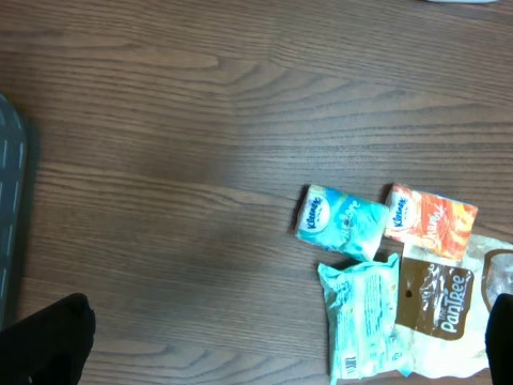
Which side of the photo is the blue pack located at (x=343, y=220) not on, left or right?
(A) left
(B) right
A
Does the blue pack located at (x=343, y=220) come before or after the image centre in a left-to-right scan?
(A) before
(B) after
B
